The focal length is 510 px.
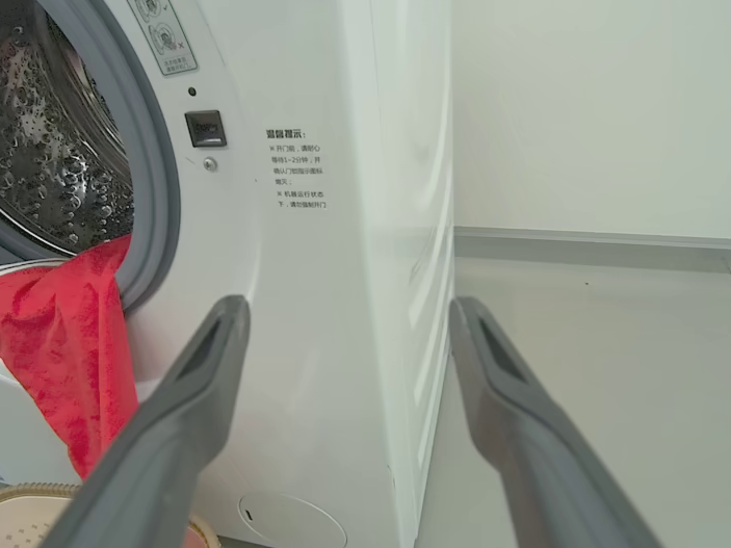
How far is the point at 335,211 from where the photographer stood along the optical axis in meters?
0.281

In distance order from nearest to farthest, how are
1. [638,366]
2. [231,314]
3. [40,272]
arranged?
1. [231,314]
2. [40,272]
3. [638,366]

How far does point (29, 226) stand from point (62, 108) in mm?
118

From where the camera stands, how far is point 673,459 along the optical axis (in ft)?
2.003

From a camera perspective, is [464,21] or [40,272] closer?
[40,272]

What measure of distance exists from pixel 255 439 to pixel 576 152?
0.713 metres

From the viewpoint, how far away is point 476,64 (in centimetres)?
83.4

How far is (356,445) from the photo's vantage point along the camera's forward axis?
1.258 feet

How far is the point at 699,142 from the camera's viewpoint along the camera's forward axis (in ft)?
2.681

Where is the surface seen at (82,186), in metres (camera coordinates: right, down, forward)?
(-0.270, -0.083, 0.460)

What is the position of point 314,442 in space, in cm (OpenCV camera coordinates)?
(-4.4, 13.4, 39.4)

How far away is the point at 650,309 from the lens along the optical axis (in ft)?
2.829

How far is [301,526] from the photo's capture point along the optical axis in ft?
1.540

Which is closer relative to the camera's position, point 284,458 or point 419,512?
point 284,458

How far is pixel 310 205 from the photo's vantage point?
0.923ft

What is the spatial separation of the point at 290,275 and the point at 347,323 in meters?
0.048

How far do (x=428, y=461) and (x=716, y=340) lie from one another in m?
0.495

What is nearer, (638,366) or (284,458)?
(284,458)

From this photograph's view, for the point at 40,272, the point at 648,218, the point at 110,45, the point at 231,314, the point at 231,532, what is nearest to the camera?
the point at 231,314

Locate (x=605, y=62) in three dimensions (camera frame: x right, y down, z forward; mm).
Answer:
(349, -312, 792)

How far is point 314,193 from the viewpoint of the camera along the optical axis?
278 mm

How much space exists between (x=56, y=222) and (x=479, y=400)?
499 mm

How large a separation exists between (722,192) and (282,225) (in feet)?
2.717
